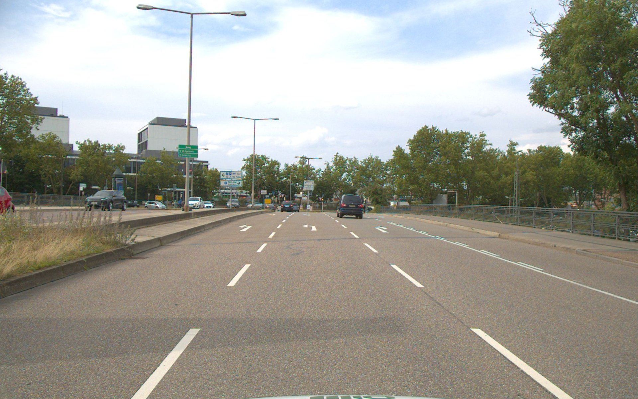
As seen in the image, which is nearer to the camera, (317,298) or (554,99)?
(317,298)

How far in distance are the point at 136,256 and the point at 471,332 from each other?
10.1m

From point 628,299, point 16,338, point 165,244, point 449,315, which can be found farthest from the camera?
point 165,244

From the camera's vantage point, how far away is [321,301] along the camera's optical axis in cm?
808

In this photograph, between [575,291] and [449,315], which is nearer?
[449,315]

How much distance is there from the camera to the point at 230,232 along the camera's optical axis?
907 inches

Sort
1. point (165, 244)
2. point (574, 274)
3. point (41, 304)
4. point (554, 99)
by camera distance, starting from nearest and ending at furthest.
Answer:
point (41, 304)
point (574, 274)
point (165, 244)
point (554, 99)

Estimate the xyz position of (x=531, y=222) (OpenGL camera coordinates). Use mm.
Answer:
(11084, -1325, -28626)

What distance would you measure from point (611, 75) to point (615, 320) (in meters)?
12.8

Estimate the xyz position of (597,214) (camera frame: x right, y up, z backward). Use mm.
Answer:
(11312, -720, -22198)

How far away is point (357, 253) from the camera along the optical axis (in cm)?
1472

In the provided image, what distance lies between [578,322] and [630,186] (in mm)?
19180

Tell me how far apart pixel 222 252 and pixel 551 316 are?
31.4ft

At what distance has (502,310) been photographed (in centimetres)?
759

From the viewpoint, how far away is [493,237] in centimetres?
2272

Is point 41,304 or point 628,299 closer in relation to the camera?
point 41,304

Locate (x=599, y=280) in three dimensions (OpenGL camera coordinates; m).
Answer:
(5.72, -1.66, -11.12)

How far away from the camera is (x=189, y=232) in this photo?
2073 centimetres

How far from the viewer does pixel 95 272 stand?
11.0 meters

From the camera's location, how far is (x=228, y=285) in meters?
9.40

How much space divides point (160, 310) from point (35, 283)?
3.09 m

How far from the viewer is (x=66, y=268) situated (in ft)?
33.4

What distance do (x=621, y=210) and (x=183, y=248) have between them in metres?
16.3
